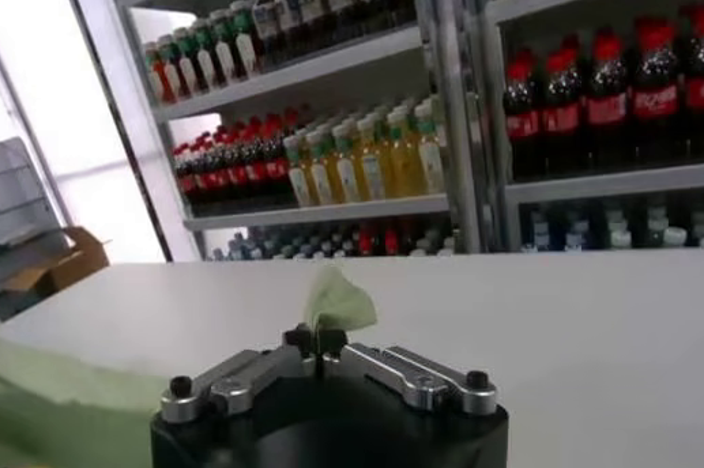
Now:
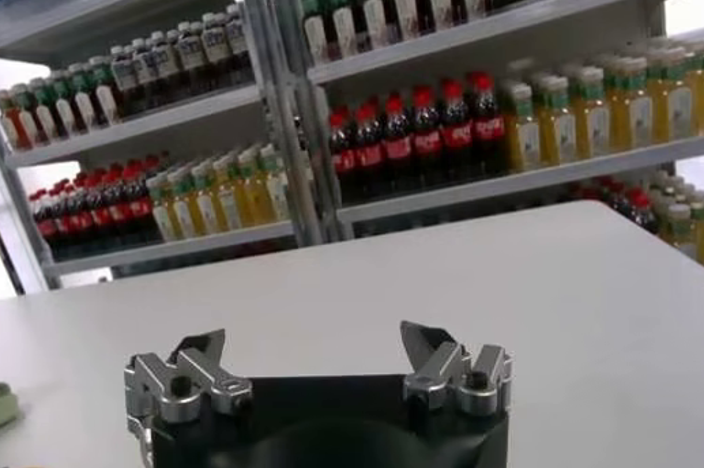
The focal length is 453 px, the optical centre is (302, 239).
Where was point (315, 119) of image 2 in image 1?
[485, 69]
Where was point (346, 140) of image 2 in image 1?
[529, 97]
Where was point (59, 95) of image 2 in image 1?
[200, 46]
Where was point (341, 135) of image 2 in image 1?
[522, 90]
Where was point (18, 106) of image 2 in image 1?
[163, 59]
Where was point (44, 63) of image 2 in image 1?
[191, 11]
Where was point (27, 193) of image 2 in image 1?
[175, 146]
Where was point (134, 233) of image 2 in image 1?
[269, 195]
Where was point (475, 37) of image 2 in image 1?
out of view
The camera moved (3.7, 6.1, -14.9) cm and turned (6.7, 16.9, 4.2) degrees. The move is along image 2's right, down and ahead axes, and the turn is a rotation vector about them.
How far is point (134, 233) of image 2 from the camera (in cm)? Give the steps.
Same point in image 1: (269, 195)
Lens distortion: small
Without the rotation = (269, 195) rotated by (-6.7, -16.9, -4.2) degrees = (127, 255)
Shift in y = 255 - 233 = 22 px
Pixels from centre = 255 - 239 = 16 px
Depth = (focal length * move down - pixels from centre * move ahead) / shift = (453 * 6.1 - 16 * (-14.9)) / 22 = (2763.3 - (-238.4)) / 22 = 3001.7 / 22 = 136.4 cm
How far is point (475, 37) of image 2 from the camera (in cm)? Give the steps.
Same point in image 1: out of view, so can't triangulate
Depth by eye ≈ 101.9 cm
